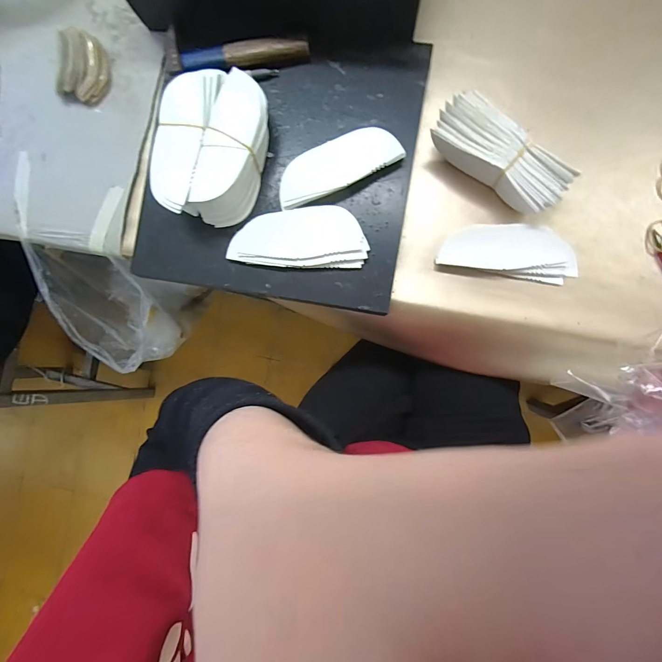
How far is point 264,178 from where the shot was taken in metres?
0.40

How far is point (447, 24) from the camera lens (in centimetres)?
40.6

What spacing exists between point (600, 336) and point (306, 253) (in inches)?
13.28

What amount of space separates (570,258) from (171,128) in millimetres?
448

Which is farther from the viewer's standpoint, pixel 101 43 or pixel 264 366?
pixel 264 366

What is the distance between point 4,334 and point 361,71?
73.7 centimetres

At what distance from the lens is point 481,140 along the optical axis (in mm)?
357

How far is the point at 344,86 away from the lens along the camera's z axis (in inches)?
15.46

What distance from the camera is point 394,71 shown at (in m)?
0.39

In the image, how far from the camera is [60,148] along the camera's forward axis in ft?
1.46

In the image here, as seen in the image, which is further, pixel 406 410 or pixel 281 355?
pixel 281 355

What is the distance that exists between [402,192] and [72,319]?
1.613 ft

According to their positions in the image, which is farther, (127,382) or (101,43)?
(127,382)

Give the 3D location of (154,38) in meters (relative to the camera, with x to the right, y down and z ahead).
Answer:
(-0.217, -0.360, 0.433)

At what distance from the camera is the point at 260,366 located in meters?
1.12

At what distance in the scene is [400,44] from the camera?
386mm

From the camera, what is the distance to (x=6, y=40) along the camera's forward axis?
0.44 m

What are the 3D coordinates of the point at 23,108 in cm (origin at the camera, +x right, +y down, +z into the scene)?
(-39.0, -28.2, 44.5)

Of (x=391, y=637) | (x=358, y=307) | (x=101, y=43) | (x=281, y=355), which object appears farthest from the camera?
(x=281, y=355)

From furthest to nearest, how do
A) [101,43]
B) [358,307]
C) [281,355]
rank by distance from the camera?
[281,355], [101,43], [358,307]

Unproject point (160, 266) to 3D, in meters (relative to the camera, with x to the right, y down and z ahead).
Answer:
(-0.199, -0.075, 0.410)

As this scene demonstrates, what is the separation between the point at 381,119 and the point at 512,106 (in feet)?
0.49

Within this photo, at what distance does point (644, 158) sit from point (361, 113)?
31.6cm
